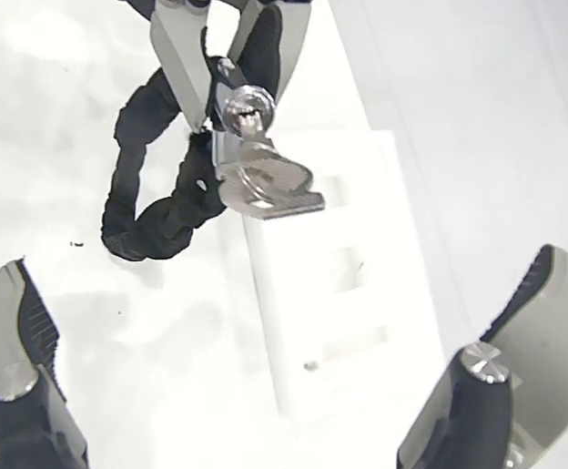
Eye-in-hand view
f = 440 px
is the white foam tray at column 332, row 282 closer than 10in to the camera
Nope
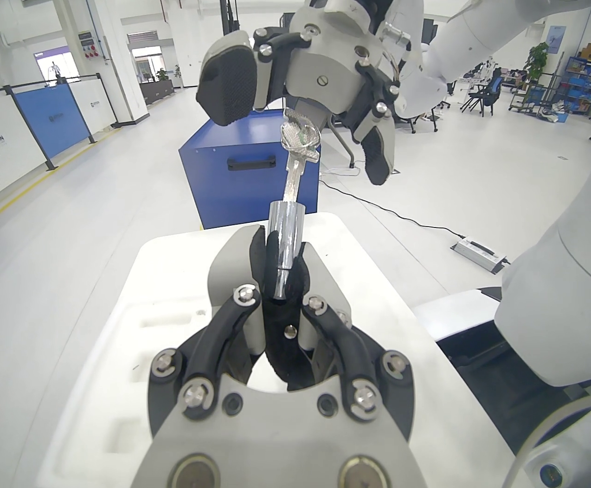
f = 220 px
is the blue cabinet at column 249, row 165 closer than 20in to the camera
Nope
